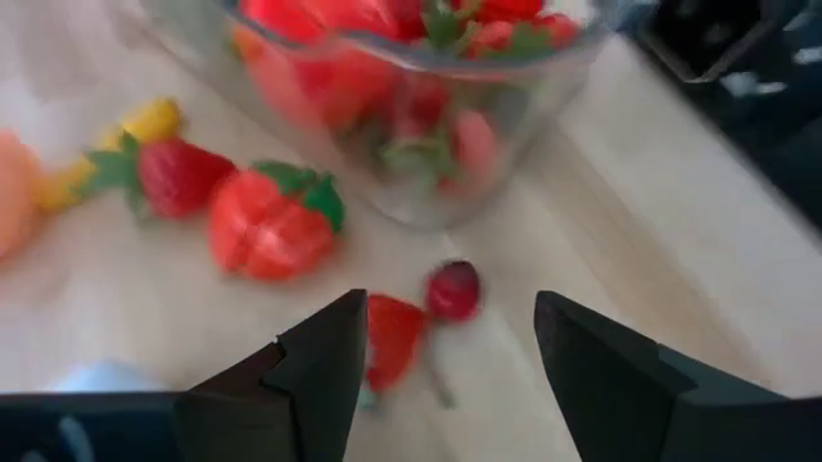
Suppose a bug flipped the camera feed horizontally. Would the red fruit at [452, 294] then show up to the right or left of the strawberry at [167, 171]?
=> left
If someone viewed this photo upside down, would the red fruit at [452, 294] look lower than the strawberry at [167, 171] to them?
=> no
Of the red fruit at [452, 294] or the strawberry at [167, 171], which one would someone be wrong to call the one on the left in this photo?
=> the red fruit
If the image is read out row by row starting from the top, is the strawberry at [167, 171] reached after the red fruit at [452, 294]?
=> no
